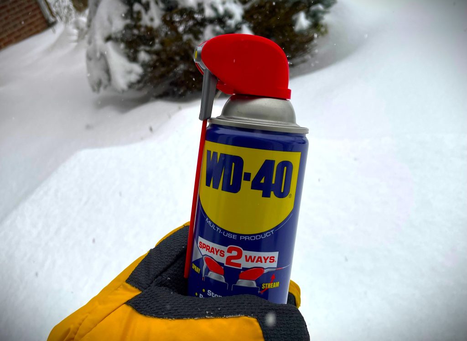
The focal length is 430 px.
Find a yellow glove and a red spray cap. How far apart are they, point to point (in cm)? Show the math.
Yellow glove: at (176, 311), depth ~ 24.8 cm
Red spray cap: at (246, 65), depth ~ 26.0 cm
Difference across the image ~ 15.1 cm
Depth difference = 26.0 - 24.8 = 1.2 cm
Distance = sqrt(difference across the image**2 + depth difference**2) = sqrt(15.1**2 + 1.2**2) = 15.1 cm
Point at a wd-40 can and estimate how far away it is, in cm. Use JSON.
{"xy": [246, 172], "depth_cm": 25.3}
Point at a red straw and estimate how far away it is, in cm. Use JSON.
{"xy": [194, 202], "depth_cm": 29.0}
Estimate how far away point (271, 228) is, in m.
0.263
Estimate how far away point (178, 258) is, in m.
0.300
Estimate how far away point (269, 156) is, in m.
0.252
